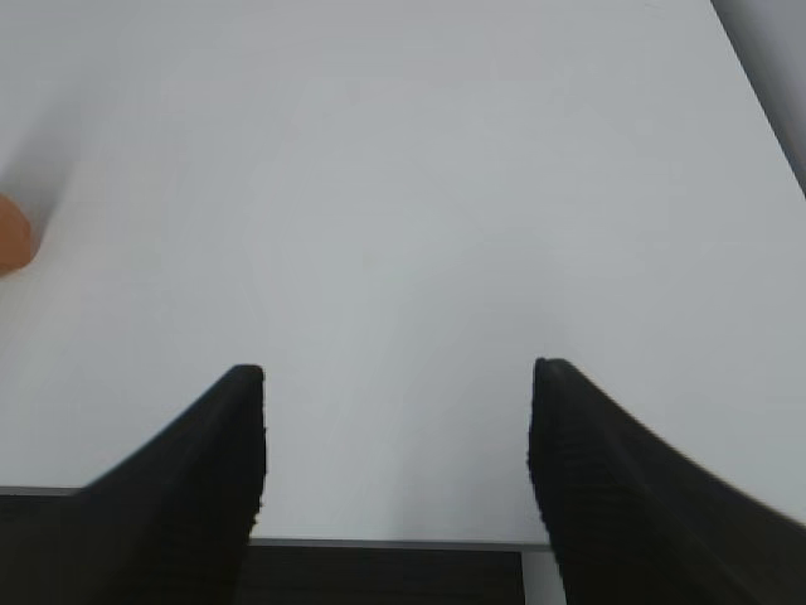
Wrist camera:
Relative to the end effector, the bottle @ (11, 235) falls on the left.
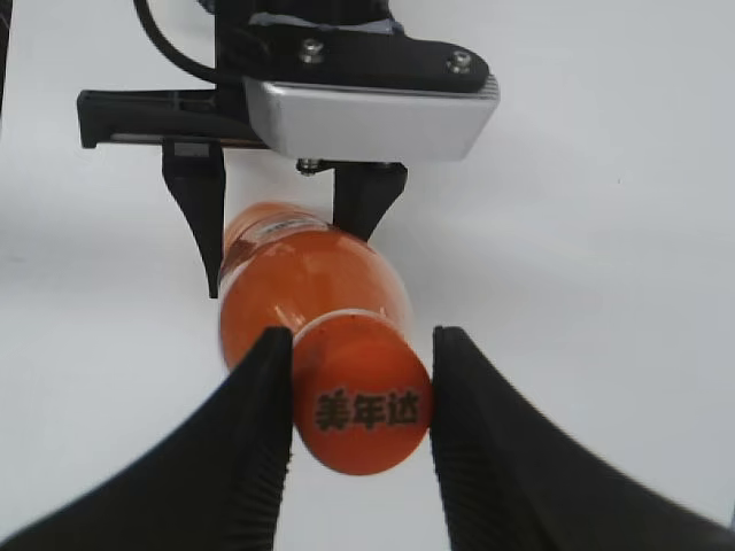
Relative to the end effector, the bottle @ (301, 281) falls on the left.
